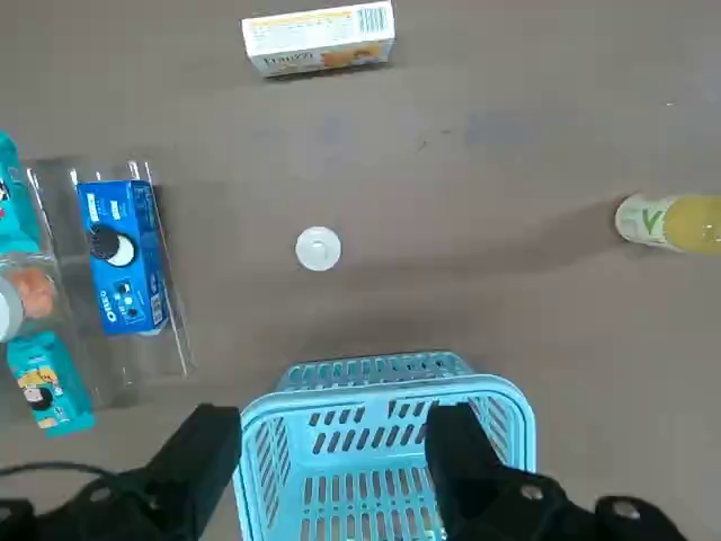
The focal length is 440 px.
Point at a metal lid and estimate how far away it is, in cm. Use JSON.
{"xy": [318, 249], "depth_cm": 58.5}
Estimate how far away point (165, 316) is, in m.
0.554
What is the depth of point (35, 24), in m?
0.520
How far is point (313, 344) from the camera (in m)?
0.615
